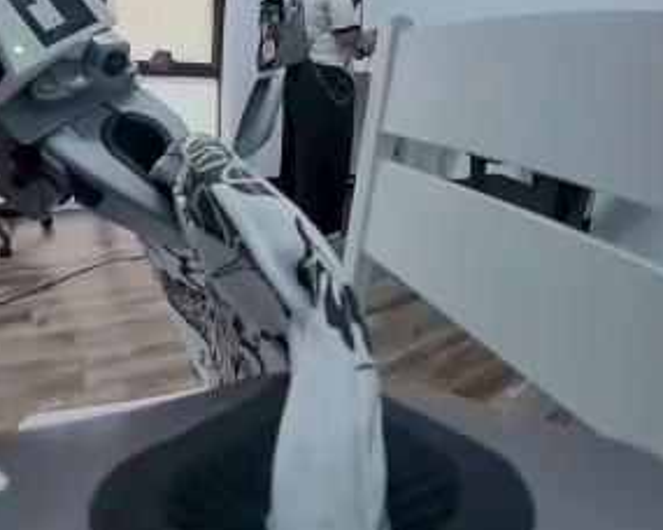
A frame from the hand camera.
Of pixel (615, 147) and pixel (443, 54), the one with the larger depth is pixel (443, 54).
distance from pixel (40, 333) to pixel (387, 56) is roughly 1345 millimeters
Depth-wise, pixel (464, 5) exceeds pixel (515, 26) by 1339 millimeters.
The range from the camera to pixel (517, 287) is 218 millimeters.
Of pixel (387, 56) and pixel (40, 333), the more distant from the viewpoint is pixel (40, 333).
